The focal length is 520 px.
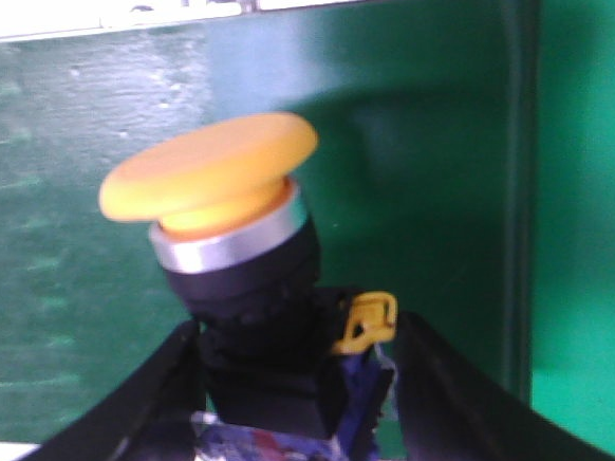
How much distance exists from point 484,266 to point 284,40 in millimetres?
90

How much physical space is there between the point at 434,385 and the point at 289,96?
0.318 ft

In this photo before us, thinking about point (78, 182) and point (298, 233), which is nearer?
point (298, 233)

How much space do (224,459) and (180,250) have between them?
0.159 feet

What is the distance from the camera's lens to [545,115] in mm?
209

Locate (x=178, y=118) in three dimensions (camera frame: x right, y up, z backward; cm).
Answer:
(-4.0, 3.4, -15.9)

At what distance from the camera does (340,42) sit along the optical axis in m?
0.147

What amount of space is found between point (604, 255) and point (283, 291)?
183 mm

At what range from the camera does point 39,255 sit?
0.591ft

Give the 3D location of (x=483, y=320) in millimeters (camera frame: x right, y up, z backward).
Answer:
(55, -28, -167)

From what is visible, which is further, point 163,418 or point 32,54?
point 32,54

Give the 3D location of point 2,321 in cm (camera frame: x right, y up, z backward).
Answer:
(-11.1, -3.3, -19.0)

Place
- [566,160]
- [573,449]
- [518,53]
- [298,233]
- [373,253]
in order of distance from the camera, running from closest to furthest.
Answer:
[573,449] → [298,233] → [518,53] → [373,253] → [566,160]

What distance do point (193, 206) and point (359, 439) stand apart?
57mm

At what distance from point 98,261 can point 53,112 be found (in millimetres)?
51

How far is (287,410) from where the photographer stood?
0.320ft

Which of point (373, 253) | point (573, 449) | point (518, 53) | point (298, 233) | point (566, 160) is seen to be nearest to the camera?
point (573, 449)

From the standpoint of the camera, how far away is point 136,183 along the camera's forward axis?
0.289ft

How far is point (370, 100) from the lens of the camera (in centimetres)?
15.1

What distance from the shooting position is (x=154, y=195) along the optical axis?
0.085 meters

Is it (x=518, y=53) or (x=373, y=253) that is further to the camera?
(x=373, y=253)

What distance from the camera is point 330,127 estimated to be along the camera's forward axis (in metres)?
0.155

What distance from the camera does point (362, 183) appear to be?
0.521ft
